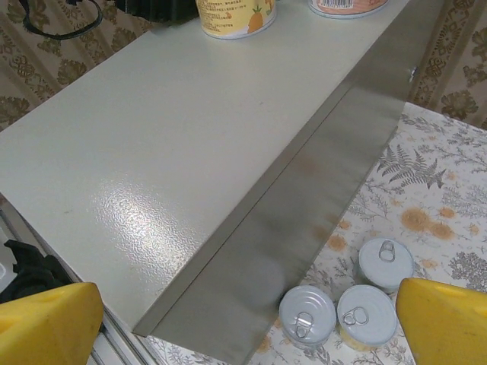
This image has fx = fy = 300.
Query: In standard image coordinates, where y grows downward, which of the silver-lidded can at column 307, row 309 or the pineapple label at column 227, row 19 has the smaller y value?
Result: The pineapple label.
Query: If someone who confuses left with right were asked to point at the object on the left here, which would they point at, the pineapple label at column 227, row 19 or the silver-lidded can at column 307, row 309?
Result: The silver-lidded can.
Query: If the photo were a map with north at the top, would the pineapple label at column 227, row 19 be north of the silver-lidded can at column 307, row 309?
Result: Yes.
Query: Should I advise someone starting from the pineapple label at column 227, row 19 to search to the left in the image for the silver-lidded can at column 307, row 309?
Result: No.
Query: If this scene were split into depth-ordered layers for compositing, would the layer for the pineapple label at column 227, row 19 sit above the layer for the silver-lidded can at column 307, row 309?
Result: Yes.
